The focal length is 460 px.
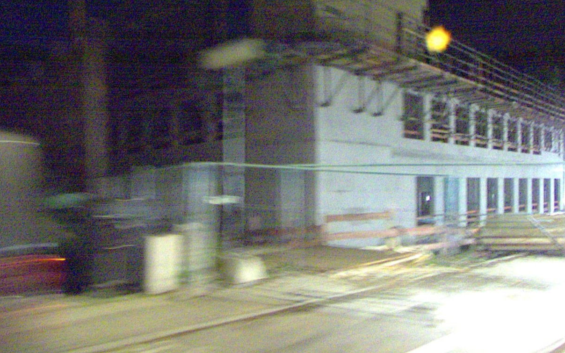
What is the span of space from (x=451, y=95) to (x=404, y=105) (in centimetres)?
308

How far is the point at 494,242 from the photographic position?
15.3 metres

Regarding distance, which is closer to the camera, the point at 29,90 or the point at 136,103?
the point at 29,90

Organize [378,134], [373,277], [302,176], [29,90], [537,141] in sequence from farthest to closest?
[537,141]
[378,134]
[302,176]
[29,90]
[373,277]

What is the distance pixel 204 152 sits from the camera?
2372cm

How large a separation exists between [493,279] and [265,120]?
13095 millimetres

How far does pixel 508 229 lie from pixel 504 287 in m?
7.91

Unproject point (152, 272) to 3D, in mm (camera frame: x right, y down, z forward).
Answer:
(-2022, 1435, 7007)

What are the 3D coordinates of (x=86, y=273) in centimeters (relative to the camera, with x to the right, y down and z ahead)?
(-296, 141, 668)

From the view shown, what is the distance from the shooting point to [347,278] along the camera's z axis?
8.71 m

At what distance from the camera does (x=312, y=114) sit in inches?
753

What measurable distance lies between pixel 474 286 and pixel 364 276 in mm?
1901

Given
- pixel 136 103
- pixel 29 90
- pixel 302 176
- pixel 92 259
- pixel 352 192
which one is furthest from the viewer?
pixel 136 103

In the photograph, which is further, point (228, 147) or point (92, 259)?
point (228, 147)

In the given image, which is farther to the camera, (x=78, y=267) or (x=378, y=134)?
(x=378, y=134)

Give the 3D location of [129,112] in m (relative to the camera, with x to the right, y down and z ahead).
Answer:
(-9.69, -3.92, 28.74)

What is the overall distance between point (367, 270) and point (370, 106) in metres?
13.8

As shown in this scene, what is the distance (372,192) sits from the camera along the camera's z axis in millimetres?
21869

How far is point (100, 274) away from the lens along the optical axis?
20.8 ft

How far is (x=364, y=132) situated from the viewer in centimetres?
2150

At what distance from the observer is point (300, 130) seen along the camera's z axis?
19545 millimetres

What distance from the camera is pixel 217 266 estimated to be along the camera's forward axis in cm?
828

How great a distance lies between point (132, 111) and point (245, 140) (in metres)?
10.4
